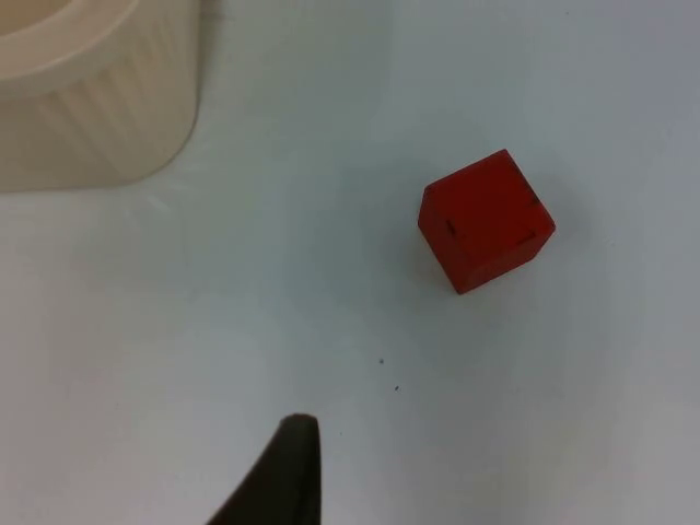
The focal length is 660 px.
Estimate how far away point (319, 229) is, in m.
0.394
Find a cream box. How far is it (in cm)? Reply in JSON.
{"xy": [93, 93], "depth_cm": 29.9}
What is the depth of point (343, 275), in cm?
38.5
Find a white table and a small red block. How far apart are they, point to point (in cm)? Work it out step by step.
White table: pixel (327, 328), depth: about 37.4 cm
Small red block: pixel (486, 220), depth: about 33.7 cm
Offset in the image plane: about 10.0 cm
Depth offset = 37.4 - 33.7 = 3.7 cm
Total distance = sqrt(offset in the image plane^2 + depth offset^2) = sqrt(10.0^2 + 3.7^2) = 10.7 cm
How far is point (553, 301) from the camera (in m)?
0.379
